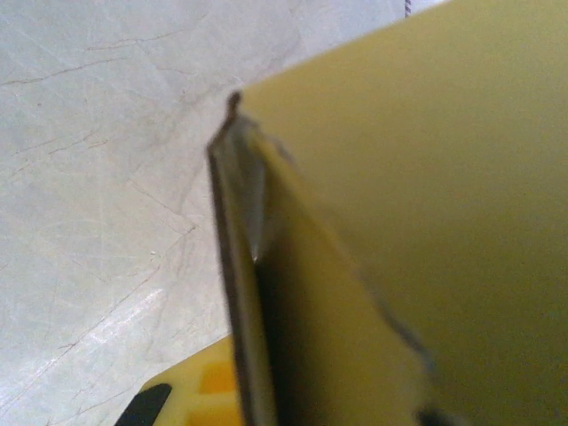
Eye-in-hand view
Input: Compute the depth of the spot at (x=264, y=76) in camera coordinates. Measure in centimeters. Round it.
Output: Estimated at 28 cm.
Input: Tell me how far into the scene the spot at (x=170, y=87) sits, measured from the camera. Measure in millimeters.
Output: Somewhere near 212 mm.
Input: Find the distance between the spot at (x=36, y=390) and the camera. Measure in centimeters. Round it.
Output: It's 17 cm away.
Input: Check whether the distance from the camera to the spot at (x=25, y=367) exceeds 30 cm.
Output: No
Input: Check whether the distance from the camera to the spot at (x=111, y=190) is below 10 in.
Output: Yes
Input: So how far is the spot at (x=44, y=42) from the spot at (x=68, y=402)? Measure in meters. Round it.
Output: The distance is about 0.18 m.
